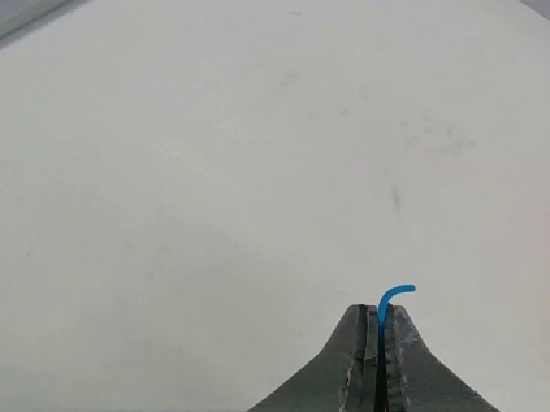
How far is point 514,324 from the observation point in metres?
0.347

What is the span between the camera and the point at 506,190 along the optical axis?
1.361 ft

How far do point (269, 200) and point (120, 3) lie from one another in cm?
20.2

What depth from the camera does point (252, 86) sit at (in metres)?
0.432

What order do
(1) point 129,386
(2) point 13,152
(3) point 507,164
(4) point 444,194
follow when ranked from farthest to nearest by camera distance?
(3) point 507,164
(4) point 444,194
(2) point 13,152
(1) point 129,386

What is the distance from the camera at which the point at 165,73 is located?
425 mm

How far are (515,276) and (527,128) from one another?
15.6 cm

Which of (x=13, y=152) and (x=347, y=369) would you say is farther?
(x=13, y=152)

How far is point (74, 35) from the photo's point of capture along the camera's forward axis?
432 mm

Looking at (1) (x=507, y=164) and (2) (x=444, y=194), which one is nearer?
(2) (x=444, y=194)

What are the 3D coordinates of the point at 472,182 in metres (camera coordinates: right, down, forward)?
(0.150, -0.018, 0.414)

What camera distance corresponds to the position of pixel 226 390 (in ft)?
0.980

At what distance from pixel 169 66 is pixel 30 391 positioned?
0.238 m

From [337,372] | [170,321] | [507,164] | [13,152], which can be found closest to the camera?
[337,372]

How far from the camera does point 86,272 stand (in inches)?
12.88

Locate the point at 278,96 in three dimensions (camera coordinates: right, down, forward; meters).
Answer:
(0.005, -0.080, 0.431)

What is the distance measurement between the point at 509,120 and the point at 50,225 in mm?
354

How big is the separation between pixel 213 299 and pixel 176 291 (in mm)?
21

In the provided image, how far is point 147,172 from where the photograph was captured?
37.2 cm

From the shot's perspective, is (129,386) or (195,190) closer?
(129,386)

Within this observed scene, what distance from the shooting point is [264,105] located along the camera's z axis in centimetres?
42.3

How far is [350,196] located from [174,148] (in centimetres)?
11.8

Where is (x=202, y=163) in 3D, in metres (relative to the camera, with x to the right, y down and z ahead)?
(-0.044, -0.027, 0.383)
